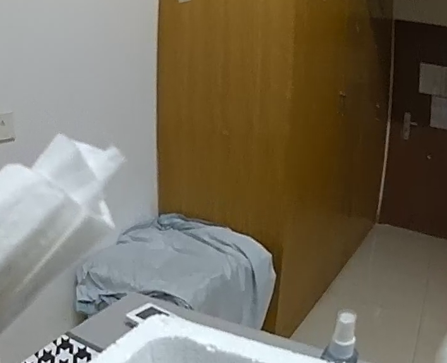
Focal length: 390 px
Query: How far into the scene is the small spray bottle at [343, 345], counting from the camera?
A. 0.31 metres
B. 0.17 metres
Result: A. 0.31 metres
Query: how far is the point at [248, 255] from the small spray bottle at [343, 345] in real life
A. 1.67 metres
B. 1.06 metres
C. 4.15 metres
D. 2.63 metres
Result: B. 1.06 metres
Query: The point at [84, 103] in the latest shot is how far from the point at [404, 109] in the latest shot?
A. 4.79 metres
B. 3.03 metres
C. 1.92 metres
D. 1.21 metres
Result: B. 3.03 metres
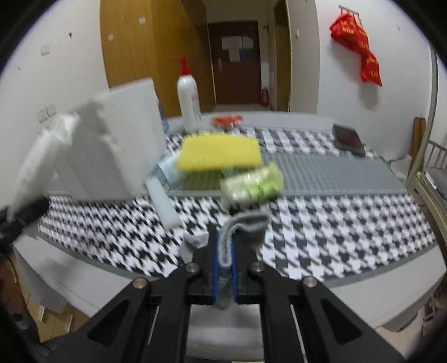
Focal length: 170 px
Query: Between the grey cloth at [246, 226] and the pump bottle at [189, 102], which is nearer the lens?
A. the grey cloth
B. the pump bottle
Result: A. the grey cloth
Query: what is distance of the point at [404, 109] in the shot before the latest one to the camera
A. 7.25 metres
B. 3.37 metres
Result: B. 3.37 metres
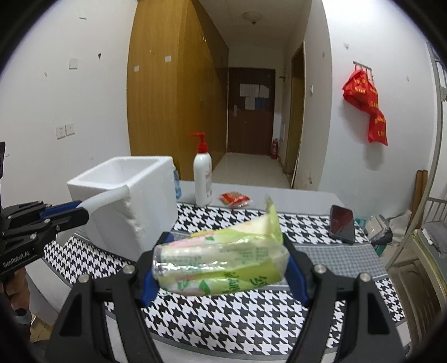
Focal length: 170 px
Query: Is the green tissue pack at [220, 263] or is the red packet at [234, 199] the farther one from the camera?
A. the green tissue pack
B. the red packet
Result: B. the red packet
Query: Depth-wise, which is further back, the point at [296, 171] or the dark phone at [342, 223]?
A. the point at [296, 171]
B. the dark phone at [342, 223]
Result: A. the point at [296, 171]
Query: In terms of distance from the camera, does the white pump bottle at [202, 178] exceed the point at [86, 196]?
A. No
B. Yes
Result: B. Yes
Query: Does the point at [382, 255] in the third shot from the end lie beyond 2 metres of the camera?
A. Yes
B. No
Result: A. Yes
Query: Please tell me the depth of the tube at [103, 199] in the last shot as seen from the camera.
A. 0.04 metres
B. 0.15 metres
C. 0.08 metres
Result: B. 0.15 metres
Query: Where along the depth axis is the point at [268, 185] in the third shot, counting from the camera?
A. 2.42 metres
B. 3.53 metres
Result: A. 2.42 metres
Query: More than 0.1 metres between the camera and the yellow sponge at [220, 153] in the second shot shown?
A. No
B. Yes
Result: B. Yes
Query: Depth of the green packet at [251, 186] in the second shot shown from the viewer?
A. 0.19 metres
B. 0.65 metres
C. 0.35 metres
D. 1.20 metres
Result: A. 0.19 metres
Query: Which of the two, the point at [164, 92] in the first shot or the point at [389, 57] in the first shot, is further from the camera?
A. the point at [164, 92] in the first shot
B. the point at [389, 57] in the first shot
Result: B. the point at [389, 57] in the first shot
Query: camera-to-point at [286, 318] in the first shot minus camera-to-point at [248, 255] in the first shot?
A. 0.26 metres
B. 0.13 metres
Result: A. 0.26 metres
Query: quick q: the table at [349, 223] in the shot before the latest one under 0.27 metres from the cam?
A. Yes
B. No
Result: A. Yes
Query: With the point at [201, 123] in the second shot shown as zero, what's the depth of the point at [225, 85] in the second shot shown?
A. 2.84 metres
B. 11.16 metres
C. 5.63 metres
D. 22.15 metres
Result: A. 2.84 metres
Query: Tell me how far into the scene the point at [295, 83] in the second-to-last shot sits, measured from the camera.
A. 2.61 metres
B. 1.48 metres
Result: B. 1.48 metres
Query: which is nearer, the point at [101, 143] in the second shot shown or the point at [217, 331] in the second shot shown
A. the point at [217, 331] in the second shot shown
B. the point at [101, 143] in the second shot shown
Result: A. the point at [217, 331] in the second shot shown
